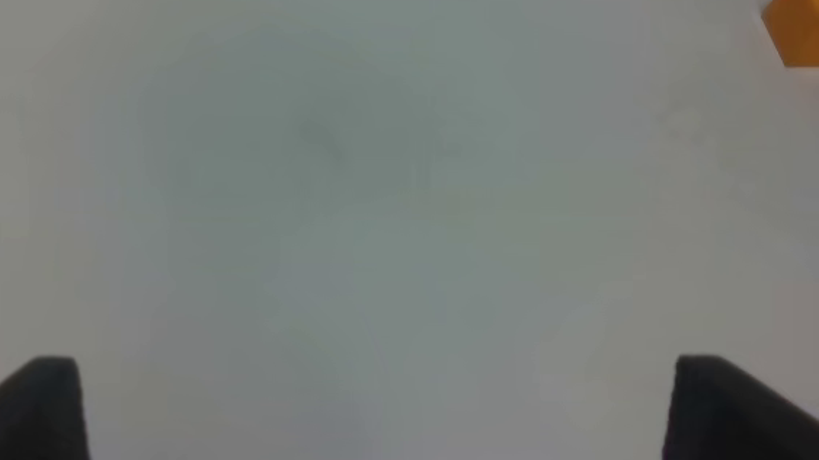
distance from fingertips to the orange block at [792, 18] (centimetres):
44.2
